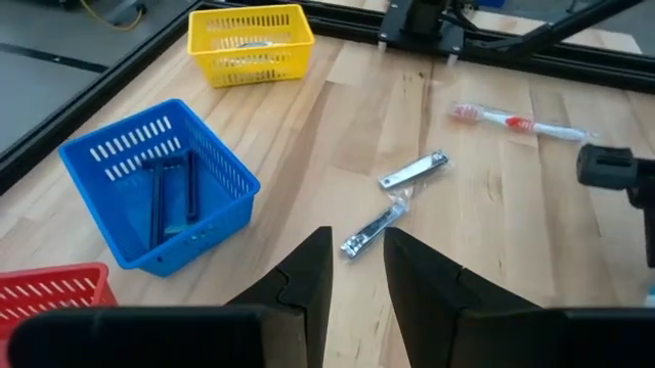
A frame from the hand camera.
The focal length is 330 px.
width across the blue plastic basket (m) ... 0.114
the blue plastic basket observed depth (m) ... 0.313
